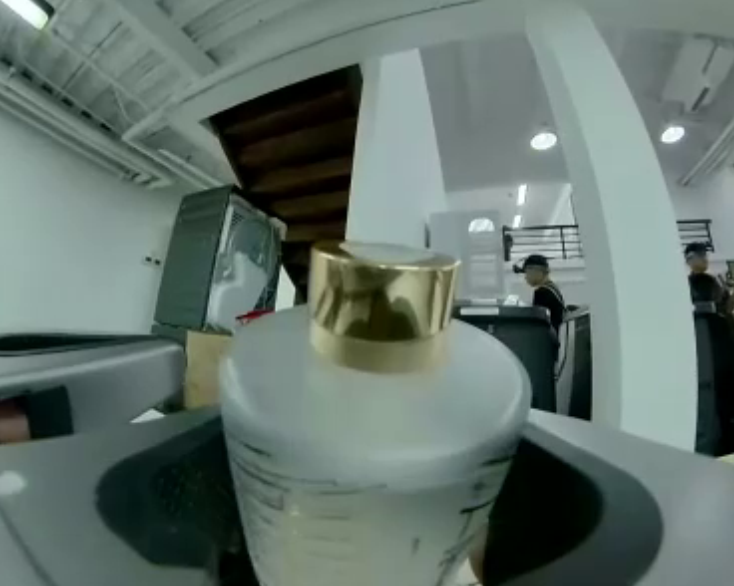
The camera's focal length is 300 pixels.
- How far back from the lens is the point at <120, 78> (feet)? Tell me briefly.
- 5.2 ft.
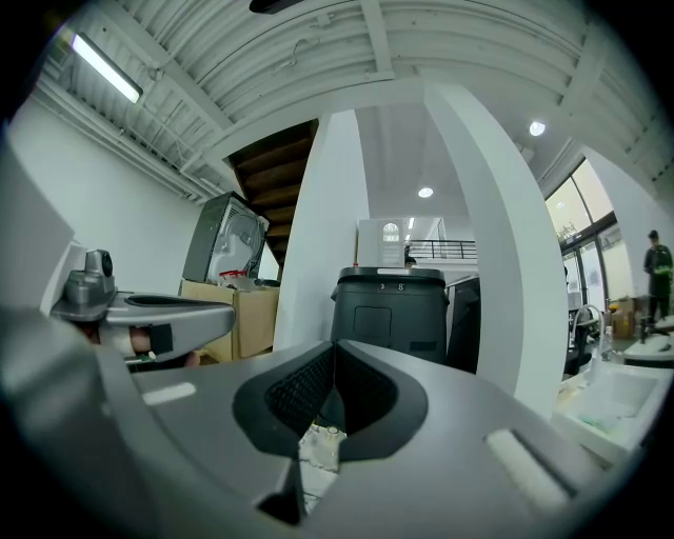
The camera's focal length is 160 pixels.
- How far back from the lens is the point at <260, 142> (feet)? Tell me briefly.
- 4.9 ft.
